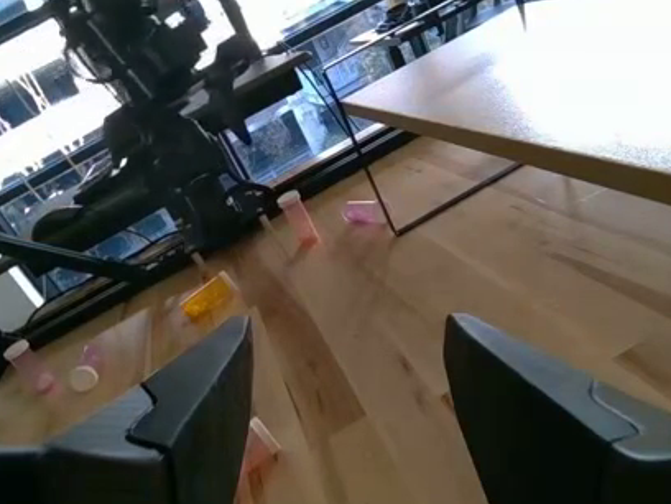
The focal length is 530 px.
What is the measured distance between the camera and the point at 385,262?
1.665ft

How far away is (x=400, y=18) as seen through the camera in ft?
8.61

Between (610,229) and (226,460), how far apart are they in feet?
1.30

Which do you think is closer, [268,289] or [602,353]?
[602,353]

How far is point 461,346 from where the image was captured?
0.10m

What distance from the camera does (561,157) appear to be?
0.21 m

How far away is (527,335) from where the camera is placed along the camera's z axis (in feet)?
1.16

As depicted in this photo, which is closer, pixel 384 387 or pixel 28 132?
pixel 384 387

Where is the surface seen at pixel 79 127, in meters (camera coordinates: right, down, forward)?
(-1.519, -0.736, 3.064)

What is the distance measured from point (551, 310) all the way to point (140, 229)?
93.1 centimetres

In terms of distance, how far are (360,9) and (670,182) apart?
3.66m

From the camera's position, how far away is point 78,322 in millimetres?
730

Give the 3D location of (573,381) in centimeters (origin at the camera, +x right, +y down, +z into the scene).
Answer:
(3.4, 1.8, 7.7)

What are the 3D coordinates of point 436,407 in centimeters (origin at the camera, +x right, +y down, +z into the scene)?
(6.2, 9.5, 33.2)

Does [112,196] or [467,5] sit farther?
[467,5]

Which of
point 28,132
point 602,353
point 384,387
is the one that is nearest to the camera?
point 602,353

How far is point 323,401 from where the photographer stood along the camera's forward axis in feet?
1.24

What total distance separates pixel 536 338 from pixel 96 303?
60.6cm

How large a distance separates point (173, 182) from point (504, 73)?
19.40 inches

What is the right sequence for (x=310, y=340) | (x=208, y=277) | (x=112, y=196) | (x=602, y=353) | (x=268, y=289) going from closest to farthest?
(x=602, y=353)
(x=310, y=340)
(x=268, y=289)
(x=208, y=277)
(x=112, y=196)

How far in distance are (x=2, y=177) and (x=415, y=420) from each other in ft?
11.14

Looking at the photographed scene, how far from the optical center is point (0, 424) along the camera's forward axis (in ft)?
1.83

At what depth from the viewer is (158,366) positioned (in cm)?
52.1
